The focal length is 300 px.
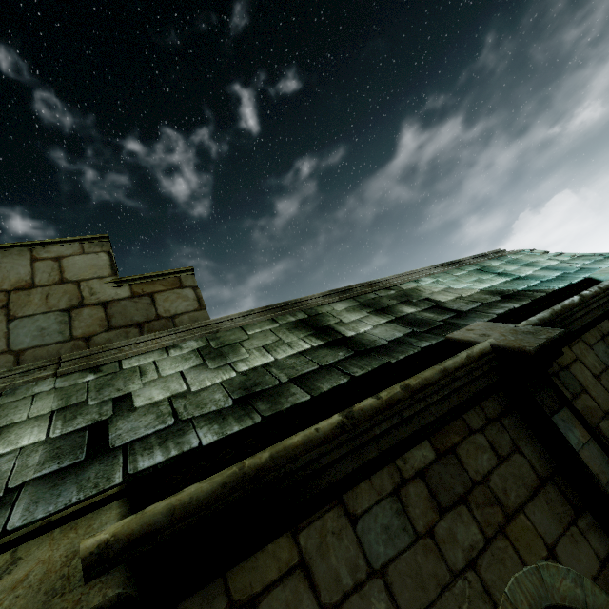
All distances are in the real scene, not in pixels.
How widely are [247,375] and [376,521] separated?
4.96ft

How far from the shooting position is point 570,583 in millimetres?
2113

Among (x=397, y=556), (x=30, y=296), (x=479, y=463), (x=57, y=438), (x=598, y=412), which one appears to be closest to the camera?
(x=397, y=556)

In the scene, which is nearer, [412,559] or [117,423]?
[412,559]

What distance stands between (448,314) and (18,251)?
543 cm

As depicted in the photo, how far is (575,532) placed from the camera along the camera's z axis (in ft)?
7.70

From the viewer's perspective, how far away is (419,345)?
3.09 meters

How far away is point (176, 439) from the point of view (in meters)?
2.06

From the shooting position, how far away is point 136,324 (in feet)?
12.3

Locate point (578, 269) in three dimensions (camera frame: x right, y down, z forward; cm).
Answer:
(495, -63, 551)

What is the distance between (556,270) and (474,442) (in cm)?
478

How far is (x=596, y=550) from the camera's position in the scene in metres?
2.32

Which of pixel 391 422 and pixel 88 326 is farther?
pixel 88 326

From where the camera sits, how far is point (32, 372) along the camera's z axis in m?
3.00

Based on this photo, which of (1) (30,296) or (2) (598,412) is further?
(1) (30,296)

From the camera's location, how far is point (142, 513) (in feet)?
4.76

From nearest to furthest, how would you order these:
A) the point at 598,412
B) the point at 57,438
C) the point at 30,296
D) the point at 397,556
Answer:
the point at 397,556, the point at 57,438, the point at 598,412, the point at 30,296

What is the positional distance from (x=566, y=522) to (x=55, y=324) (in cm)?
518

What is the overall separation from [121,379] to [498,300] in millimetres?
4749

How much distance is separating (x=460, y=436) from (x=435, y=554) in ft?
2.83

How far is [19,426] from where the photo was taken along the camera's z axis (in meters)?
2.32

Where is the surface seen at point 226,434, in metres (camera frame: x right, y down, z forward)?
(-0.53, 0.88, 2.06)

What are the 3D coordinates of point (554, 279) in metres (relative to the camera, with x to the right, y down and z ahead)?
(4.17, -0.42, 5.08)
